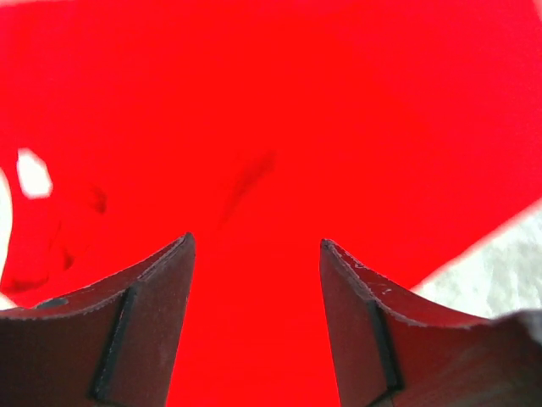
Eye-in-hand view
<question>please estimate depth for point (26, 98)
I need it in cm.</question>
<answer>Approximately 21.9 centimeters.</answer>
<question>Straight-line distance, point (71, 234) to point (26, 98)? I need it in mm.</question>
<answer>approx 96 millimeters</answer>
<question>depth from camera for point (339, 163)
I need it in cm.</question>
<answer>The depth is 29.9 centimeters.</answer>
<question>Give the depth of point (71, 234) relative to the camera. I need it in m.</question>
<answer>0.235 meters from the camera.</answer>
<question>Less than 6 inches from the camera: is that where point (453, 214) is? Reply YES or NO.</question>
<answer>NO</answer>
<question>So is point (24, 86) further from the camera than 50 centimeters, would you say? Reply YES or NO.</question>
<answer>NO</answer>
